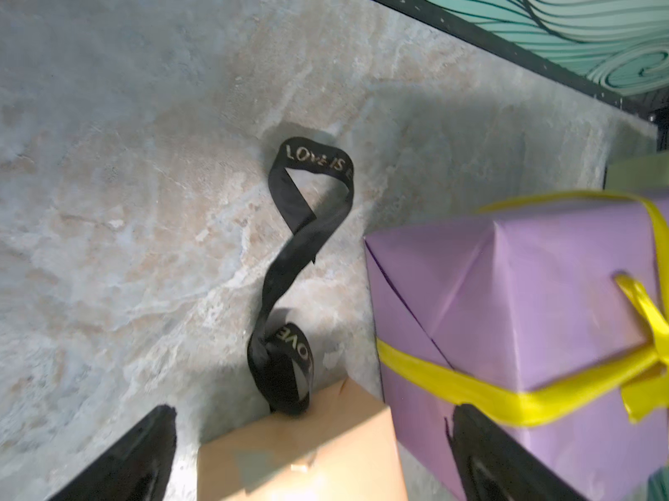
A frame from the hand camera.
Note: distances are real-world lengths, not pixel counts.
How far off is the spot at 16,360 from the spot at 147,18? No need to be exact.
Best guess: 23 centimeters.

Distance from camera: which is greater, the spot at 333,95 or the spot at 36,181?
The spot at 333,95, I'd say.

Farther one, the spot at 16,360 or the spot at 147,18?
That's the spot at 147,18.

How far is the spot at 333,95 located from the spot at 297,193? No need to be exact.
Just about 9 centimeters.

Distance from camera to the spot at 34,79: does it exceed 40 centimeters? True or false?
False.

